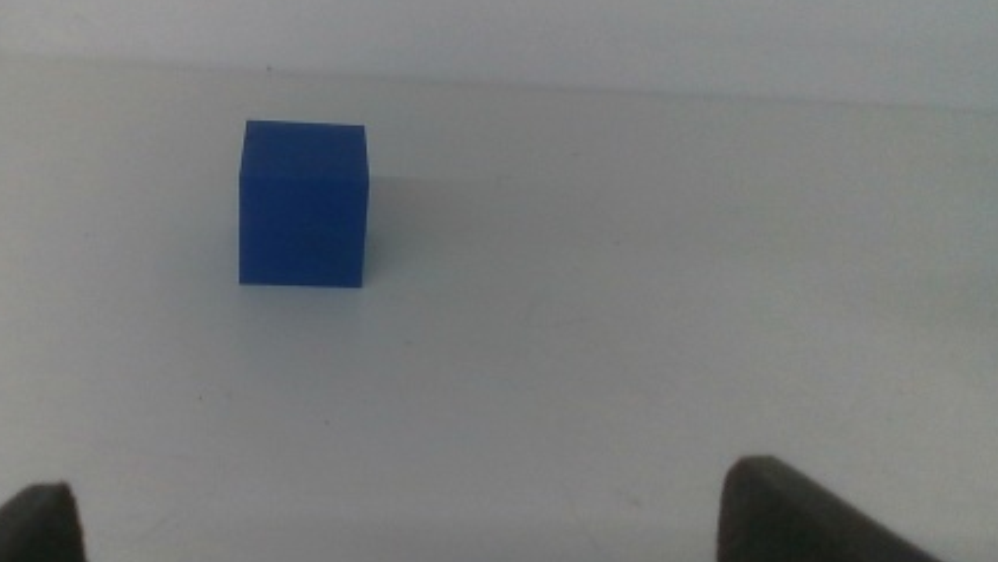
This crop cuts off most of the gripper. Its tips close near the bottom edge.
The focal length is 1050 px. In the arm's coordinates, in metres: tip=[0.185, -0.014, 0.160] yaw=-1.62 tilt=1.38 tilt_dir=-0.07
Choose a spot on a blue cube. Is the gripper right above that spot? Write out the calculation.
Blue cube: at (305, 207)
Where the gripper would land: below the image
Error right in the image: about -0.022 m
Error up in the image: about 0.280 m
Image right, in the arm's axes = (cos(yaw), sin(yaw)) = (cos(-1.62), sin(-1.62)) = (-0.049, -0.999)
Image up, in the arm's axes = (-sin(yaw), cos(yaw)) = (0.999, -0.049)
Move = error right * image right + error up * image up = -0.022 * (-0.049, -0.999) + 0.280 * (0.999, -0.049) = (0.281, 0.008) m
New position = tip + move = (0.185, -0.014) + (0.281, 0.008) = (0.466, -0.006) m
Length of the move = sqrt(0.281^2 + 0.008^2) = 0.281 m
Lined up (within 0.02 m)? 0.281 >= 0.02, so no
